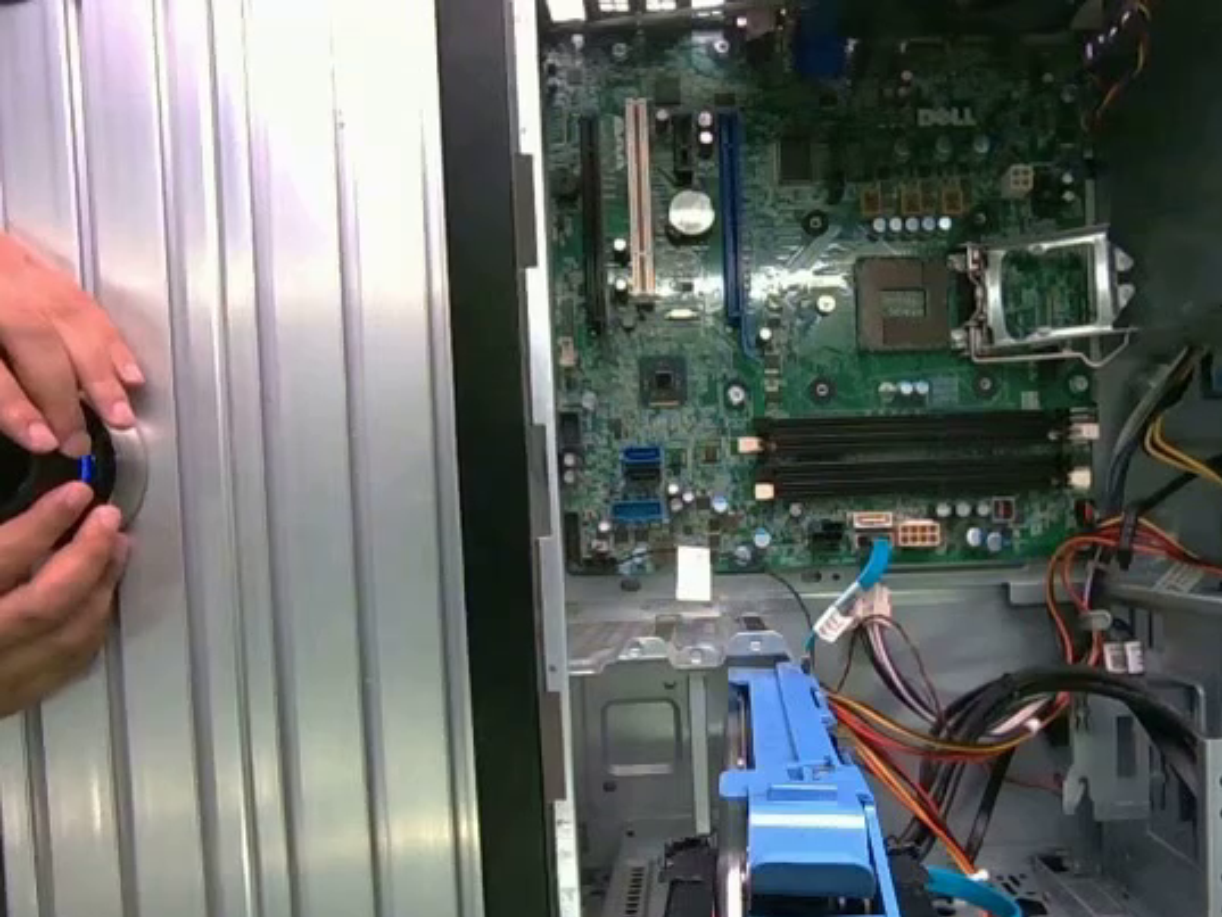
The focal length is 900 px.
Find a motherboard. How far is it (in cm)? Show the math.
Pixel: (777, 397)
Endpoints: (816, 60), (829, 565)
Span in the image = sqrt((829 - 816)**2 + (565 - 60)**2) = 505 px
Actual span ~ 22.6 cm
Depth = focal length * actual span / span in the image = 900 * 22.6 / 505 = 40.3 cm
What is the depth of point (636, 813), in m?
0.424
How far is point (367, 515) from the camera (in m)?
0.419
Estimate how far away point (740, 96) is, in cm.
40.1
